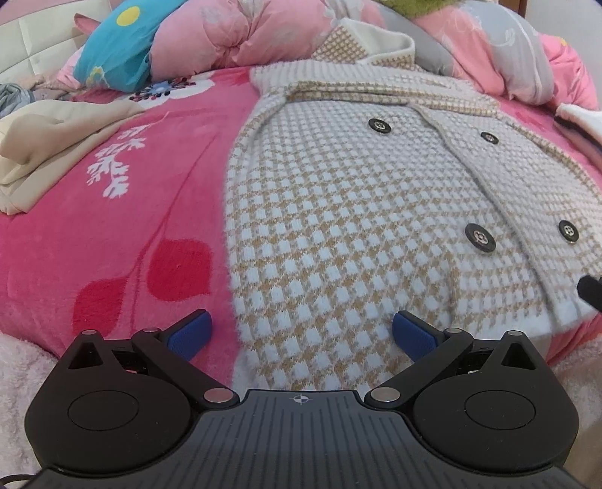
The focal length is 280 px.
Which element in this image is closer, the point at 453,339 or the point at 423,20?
the point at 453,339

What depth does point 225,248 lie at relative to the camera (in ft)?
0.57

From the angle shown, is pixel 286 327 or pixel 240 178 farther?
pixel 240 178

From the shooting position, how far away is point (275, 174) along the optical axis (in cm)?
21.1

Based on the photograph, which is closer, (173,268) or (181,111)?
(173,268)

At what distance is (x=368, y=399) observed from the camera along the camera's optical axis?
0.200ft

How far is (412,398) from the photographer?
0.198 ft

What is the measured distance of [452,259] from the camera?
15.9 centimetres

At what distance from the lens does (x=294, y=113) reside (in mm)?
300

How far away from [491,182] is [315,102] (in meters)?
0.24

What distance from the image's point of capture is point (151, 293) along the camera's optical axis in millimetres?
153

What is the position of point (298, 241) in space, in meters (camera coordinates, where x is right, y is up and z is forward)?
(-0.002, 0.003, 0.168)

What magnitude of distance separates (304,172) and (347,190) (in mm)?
38

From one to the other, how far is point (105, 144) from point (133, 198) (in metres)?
0.16

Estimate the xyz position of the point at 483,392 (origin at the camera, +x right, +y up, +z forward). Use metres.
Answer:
(0.047, -0.037, 0.054)

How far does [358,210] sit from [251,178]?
0.267ft

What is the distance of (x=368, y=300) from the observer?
0.14 meters
